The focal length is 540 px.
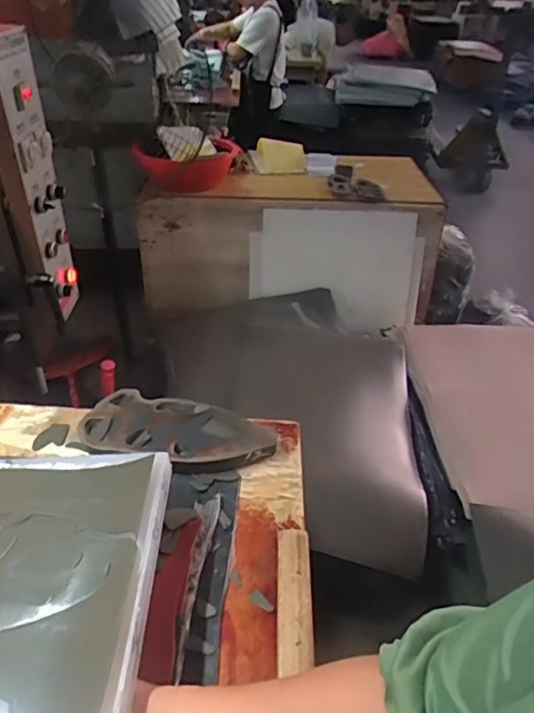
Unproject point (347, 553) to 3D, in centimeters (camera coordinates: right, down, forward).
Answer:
(21.8, 53.5, 146.3)

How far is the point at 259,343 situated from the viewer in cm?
200.6

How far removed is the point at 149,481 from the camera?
0.52 metres

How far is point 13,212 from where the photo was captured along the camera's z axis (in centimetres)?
86.4

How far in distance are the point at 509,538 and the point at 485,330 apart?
3.542 ft

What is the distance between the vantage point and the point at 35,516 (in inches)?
19.36

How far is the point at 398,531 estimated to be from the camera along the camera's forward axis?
59.84 inches

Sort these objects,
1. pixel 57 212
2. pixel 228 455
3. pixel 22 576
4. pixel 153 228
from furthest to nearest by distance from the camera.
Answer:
pixel 153 228 → pixel 57 212 → pixel 228 455 → pixel 22 576

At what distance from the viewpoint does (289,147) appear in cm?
263.7

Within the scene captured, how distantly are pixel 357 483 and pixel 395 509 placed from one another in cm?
13.1

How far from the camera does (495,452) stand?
1.78 metres

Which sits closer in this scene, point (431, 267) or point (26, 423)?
point (26, 423)

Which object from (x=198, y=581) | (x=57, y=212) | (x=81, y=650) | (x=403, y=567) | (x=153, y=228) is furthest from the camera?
(x=153, y=228)

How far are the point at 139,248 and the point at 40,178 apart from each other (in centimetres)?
137.1

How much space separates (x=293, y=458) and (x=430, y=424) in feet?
4.06

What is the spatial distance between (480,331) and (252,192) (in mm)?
1218

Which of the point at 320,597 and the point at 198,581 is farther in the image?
the point at 320,597

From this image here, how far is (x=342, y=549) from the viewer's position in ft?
4.79

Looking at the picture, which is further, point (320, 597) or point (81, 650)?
point (320, 597)

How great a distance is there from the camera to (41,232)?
0.97 meters

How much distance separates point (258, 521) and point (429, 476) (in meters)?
1.18

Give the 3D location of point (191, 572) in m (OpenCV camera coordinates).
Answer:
(-0.078, 0.222, 0.556)

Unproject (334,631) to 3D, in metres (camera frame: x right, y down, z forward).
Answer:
(0.196, 0.799, 1.570)
